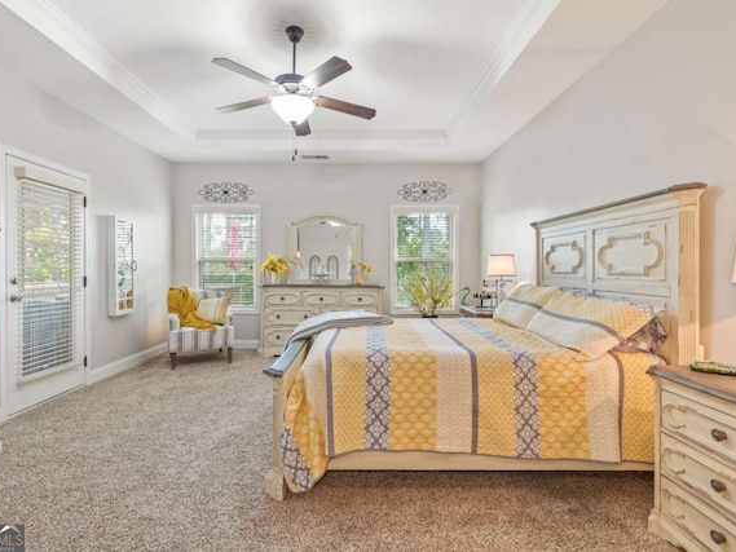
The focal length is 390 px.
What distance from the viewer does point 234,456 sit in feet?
7.73

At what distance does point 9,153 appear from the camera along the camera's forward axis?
115 inches

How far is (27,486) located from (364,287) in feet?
12.0

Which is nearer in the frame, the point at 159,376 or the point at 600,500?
the point at 600,500

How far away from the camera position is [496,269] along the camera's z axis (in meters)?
4.12

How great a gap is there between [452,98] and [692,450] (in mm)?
3378

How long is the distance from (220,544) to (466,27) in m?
3.35

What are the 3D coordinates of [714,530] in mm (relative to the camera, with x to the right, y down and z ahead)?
(1266, 932, 1471)

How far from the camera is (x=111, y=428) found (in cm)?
275

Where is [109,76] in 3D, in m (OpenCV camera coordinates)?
(-2.10, -1.62, 3.10)

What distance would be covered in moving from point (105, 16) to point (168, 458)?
2.89 meters

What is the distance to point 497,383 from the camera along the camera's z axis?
6.58ft

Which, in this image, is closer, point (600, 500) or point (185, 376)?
point (600, 500)

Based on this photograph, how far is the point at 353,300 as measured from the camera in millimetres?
5067

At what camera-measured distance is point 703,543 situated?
152cm

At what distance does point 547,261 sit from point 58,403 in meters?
4.43

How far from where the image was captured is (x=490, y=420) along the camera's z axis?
2.01 m

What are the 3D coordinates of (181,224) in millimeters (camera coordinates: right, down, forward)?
(-2668, -741, 5493)

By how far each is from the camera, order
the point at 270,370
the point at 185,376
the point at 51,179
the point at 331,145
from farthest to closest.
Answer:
the point at 331,145 > the point at 185,376 > the point at 51,179 > the point at 270,370

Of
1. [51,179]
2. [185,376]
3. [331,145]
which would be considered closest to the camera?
[51,179]

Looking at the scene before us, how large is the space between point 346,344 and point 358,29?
86.3 inches

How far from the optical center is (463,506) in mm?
1920

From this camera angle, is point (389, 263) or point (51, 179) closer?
point (51, 179)
